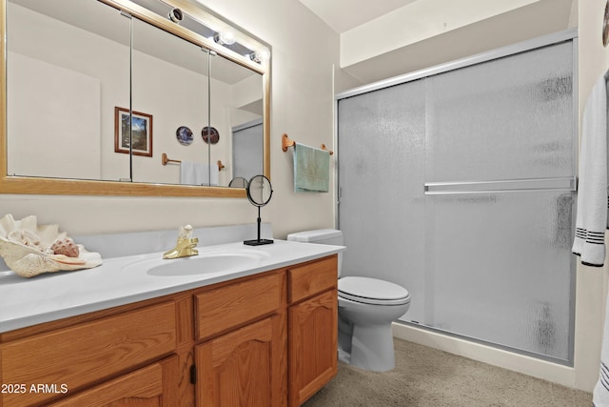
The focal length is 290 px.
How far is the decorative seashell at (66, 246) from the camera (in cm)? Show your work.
Endpoints: (50, 248), (79, 248)
Real size ≈ 9.9 cm
Size in pixels = 79 - 50 = 29 px
Depth = focal length × real size / size in pixels = 290 × 9.9 / 29 = 99.0 cm
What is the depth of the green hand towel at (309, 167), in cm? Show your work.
Endpoints: (311, 146), (311, 191)
Real size ≈ 33.9 cm
Size in pixels = 191 - 146 = 45 px
Depth = focal length × real size / size in pixels = 290 × 33.9 / 45 = 218.5 cm
